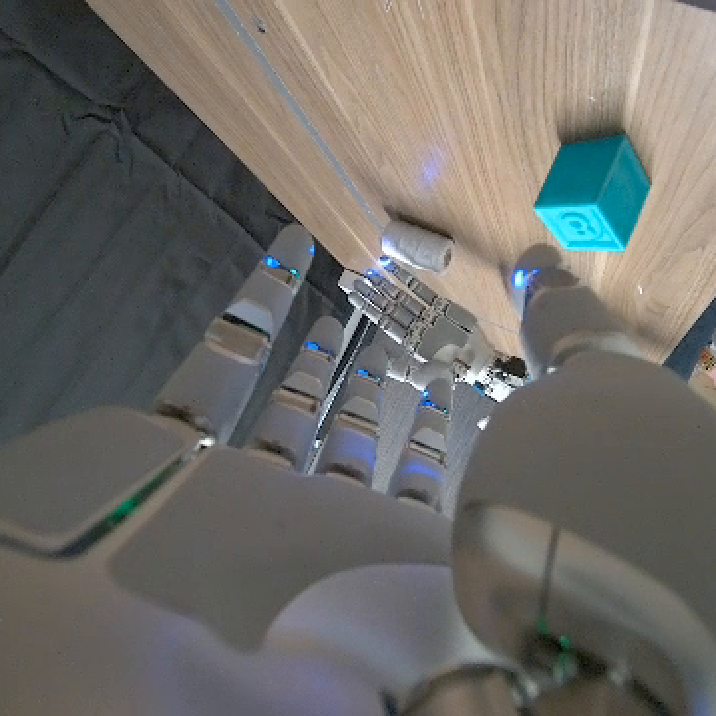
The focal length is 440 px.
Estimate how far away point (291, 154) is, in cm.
61.4
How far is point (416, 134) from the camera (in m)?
0.426
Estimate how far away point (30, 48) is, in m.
0.548
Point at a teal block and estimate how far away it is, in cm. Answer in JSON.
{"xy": [595, 191], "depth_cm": 30.8}
